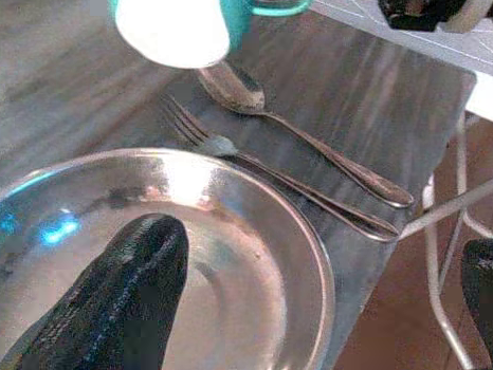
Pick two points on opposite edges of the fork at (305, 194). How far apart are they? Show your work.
True size ~ 17.3 cm
Endpoints: (162, 111), (387, 242)
Size in pixels = sqrt((387 - 162)**2 + (242 - 111)**2) = 260 px
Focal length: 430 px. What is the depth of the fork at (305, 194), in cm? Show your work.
Depth = focal length * true size / size in pixels = 430 * 17.3 / 260 = 28.6 cm
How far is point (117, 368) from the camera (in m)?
0.066
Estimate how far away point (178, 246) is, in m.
0.094
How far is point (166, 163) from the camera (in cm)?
22.4
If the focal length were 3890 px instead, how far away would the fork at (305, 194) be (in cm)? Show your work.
Depth = focal length * true size / size in pixels = 3890 * 17.3 / 260 = 258.8 cm
